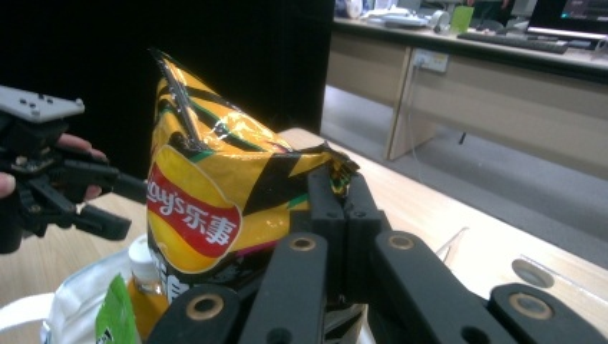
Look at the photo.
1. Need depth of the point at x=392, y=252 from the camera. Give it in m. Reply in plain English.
Close to 0.07 meters.
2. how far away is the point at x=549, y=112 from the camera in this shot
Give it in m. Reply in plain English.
About 1.29 meters from the camera.
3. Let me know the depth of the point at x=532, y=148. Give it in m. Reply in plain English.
Close to 1.39 meters.
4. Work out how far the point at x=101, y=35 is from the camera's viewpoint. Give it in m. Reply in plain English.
Around 1.03 meters.
